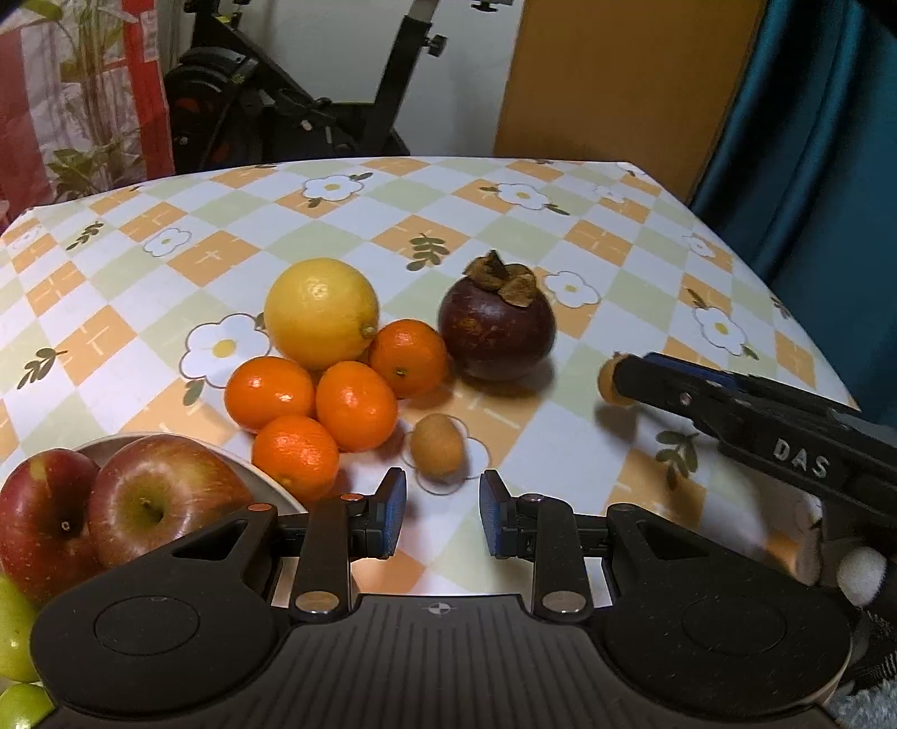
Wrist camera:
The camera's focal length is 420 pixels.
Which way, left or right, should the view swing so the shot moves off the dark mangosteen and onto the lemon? Left.
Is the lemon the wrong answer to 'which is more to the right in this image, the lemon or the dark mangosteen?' Yes.
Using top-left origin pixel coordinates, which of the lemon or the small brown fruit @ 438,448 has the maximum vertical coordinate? The small brown fruit.
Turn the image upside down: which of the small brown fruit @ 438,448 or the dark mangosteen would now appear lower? The dark mangosteen.
